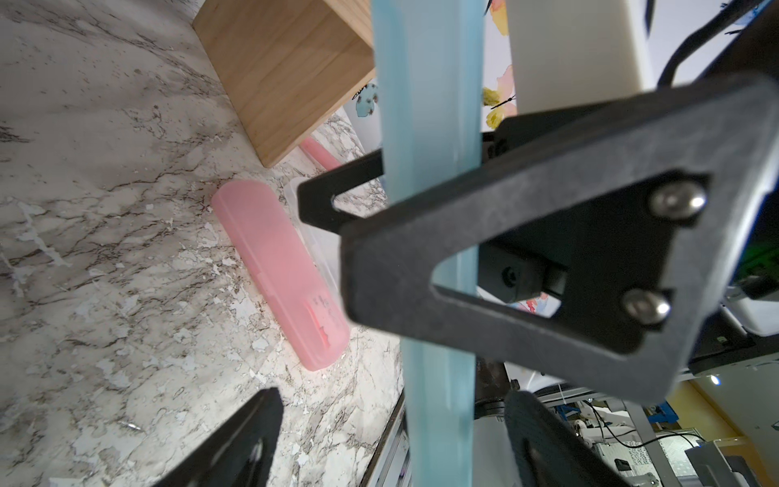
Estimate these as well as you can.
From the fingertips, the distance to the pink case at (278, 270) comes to 0.24 meters.
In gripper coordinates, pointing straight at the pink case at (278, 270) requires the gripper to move down.
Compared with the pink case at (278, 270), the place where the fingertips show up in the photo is lower.
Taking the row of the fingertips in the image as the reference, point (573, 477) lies below it.
